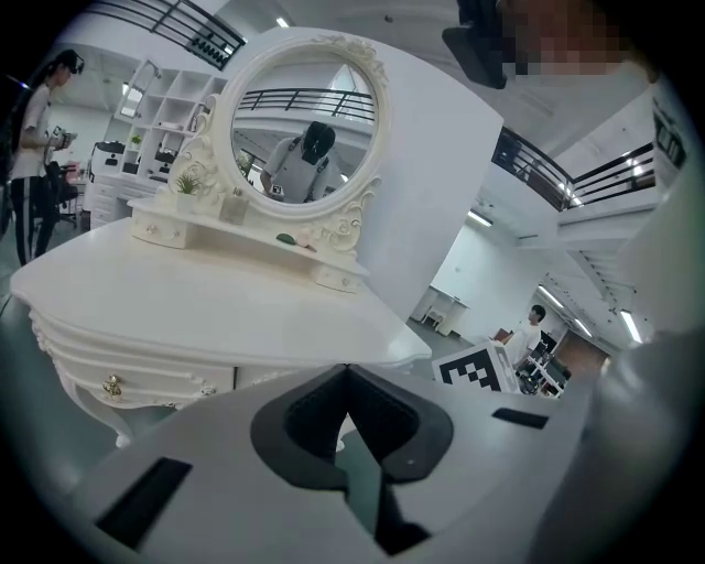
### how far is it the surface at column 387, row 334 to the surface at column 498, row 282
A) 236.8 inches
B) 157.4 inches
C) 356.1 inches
B)

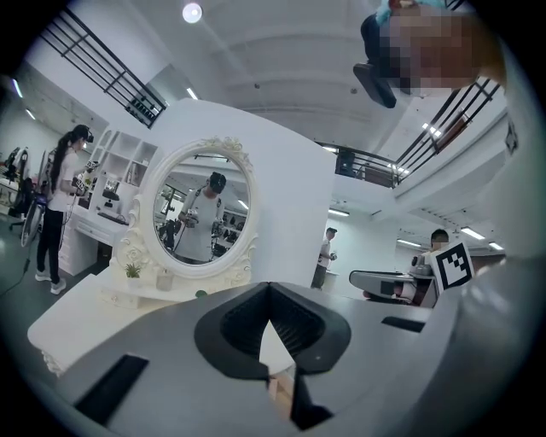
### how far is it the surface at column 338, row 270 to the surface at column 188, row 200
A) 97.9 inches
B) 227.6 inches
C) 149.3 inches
C)

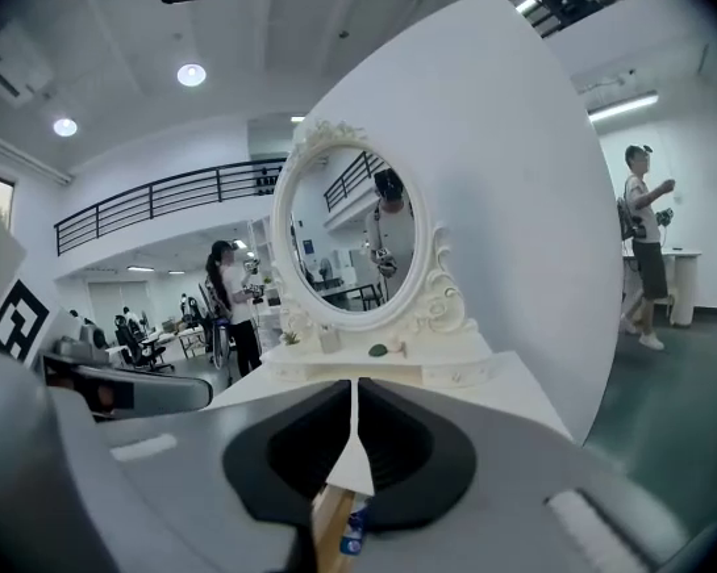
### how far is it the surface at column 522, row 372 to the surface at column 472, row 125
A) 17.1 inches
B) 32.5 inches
B)

